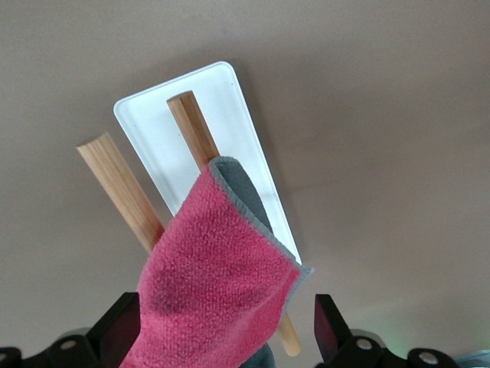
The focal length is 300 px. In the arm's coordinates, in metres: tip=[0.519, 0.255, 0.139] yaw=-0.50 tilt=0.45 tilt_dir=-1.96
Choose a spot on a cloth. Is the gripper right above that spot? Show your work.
Cloth: at (218, 287)
Where the gripper would land: (228, 299)
Offset right in the picture ≈ -0.005 m
Offset up in the picture ≈ 0.015 m
Picture right, in the arm's axes = (cos(yaw), sin(yaw)) = (cos(-0.50), sin(-0.50)) = (0.878, -0.479)
Picture up, in the arm's axes = (-sin(yaw), cos(yaw)) = (0.479, 0.878)
Move = offset right × picture right + offset up × picture up = -0.005 × (0.878, -0.479) + 0.015 × (0.479, 0.878) = (0.003, 0.016) m
New position = tip + move = (0.519, 0.255) + (0.003, 0.016) = (0.522, 0.271) m
Distance to move = √(0.003² + 0.016²) = 0.016 m
Lined up (within 0.02 m)? 0.016 < 0.02, so yes
